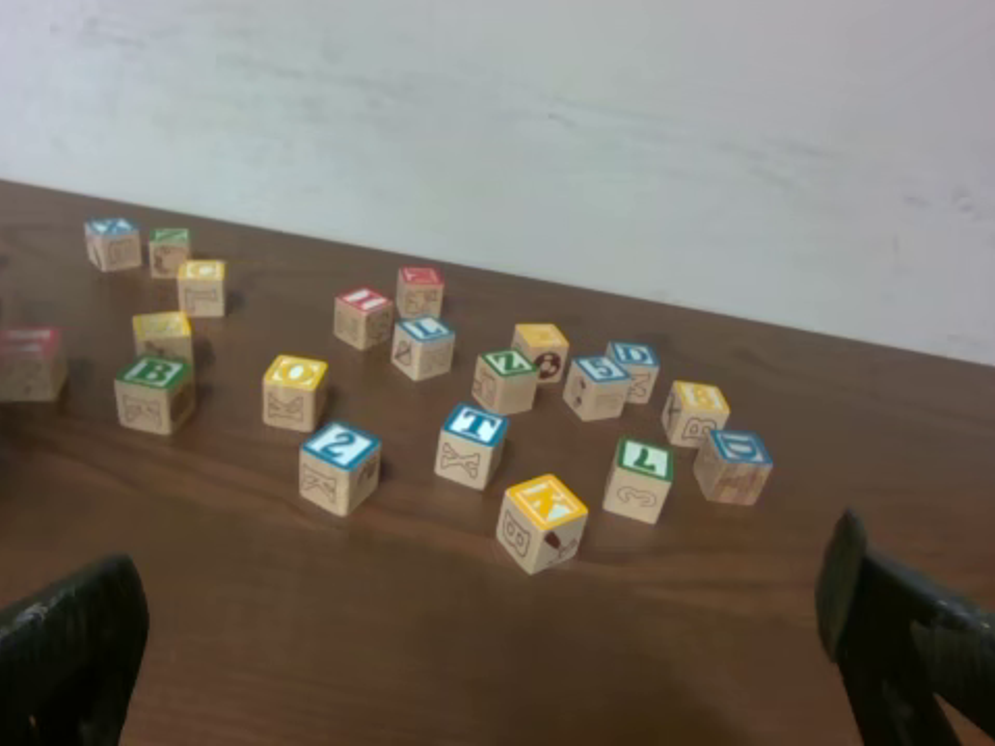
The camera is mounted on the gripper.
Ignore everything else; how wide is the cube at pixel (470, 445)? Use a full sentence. The true width of the cube at pixel (470, 445) is 33 mm.
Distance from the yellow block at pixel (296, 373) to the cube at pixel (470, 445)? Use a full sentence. In the real scene, the cube at pixel (470, 445) and the yellow block at pixel (296, 373) are separated by 108 mm, point to point.
